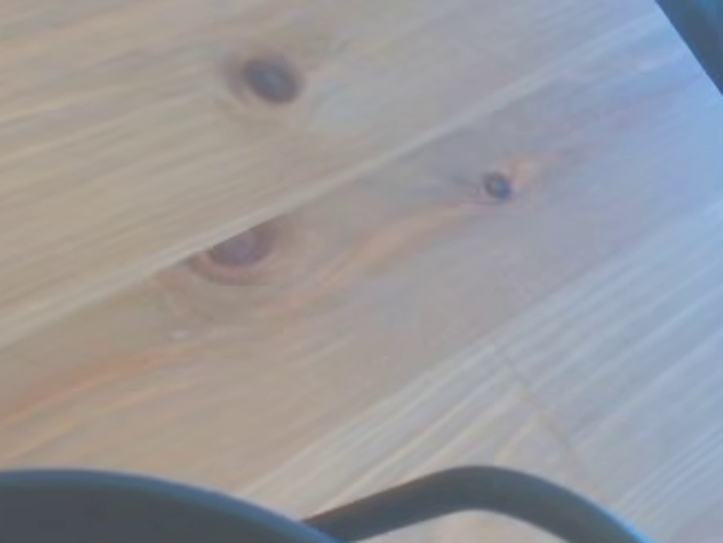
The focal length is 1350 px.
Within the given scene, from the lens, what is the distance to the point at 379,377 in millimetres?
289

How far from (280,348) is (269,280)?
0.02 metres

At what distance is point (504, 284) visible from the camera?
1.033 ft

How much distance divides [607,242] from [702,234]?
0.03 m

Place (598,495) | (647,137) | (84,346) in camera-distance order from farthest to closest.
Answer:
(647,137)
(598,495)
(84,346)

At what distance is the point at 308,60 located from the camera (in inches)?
12.57

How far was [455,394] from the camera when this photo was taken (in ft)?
0.97

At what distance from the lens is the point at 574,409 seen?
30.8 centimetres

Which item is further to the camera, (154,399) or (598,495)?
(598,495)

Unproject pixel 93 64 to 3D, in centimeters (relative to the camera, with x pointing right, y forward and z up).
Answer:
(-5.7, 29.3, 4.4)

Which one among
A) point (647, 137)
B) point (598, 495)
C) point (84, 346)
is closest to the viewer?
point (84, 346)

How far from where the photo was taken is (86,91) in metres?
0.29

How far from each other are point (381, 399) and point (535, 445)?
38mm

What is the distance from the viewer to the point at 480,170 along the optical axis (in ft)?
1.07

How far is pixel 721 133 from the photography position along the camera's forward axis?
0.37 m

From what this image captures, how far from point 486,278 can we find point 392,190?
0.03 meters

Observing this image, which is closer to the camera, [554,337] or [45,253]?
[45,253]

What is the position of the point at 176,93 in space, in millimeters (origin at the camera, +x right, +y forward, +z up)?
(-40, 299, 39)

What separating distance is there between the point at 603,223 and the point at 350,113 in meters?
0.07

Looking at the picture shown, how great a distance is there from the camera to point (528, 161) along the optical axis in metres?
0.34

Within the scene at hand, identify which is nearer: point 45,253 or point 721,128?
point 45,253

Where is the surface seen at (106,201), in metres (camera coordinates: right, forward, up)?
(-0.052, 0.279, 0.014)

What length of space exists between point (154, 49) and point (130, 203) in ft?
0.13
